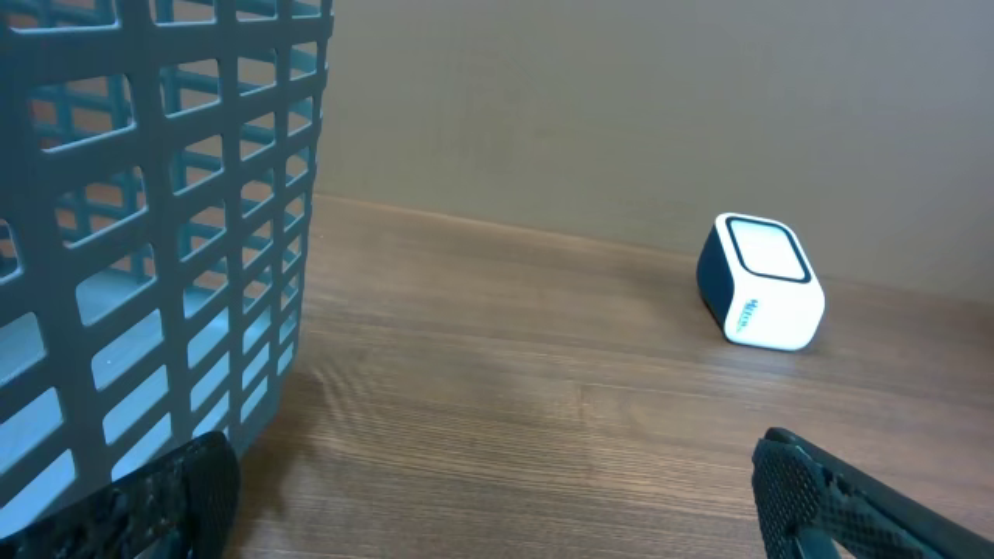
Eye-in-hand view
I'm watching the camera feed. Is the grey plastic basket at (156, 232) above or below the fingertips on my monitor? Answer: Above.
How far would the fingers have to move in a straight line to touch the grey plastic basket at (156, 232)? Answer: 11.5 centimetres.
